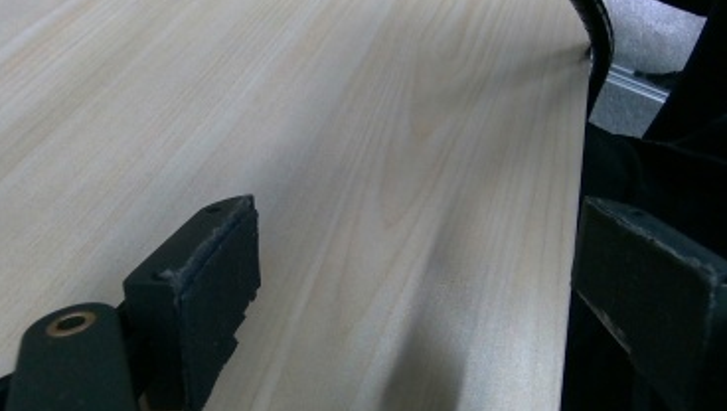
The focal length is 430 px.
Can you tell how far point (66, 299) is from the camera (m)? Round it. 0.13 meters from the camera.
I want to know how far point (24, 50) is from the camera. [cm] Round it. I'd say 17 centimeters.
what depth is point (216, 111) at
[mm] About 166 millimeters from the camera.
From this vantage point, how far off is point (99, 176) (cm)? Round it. Point (99, 176) sits about 15 centimeters away.
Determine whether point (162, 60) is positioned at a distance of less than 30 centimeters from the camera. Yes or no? Yes
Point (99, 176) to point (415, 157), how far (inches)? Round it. About 4 inches, straight-line.
